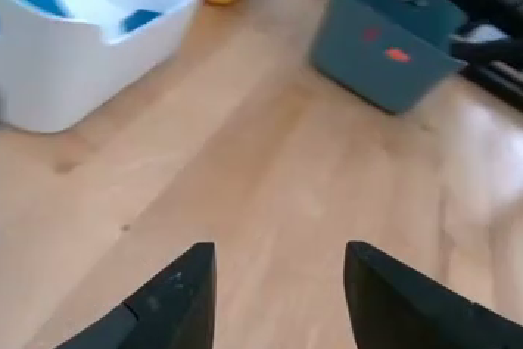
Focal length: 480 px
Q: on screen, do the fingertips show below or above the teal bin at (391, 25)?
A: below
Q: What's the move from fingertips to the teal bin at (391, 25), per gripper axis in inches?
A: 5.1 inches to the right, 1.8 inches up and 13.7 inches forward
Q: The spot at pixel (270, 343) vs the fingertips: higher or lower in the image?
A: lower
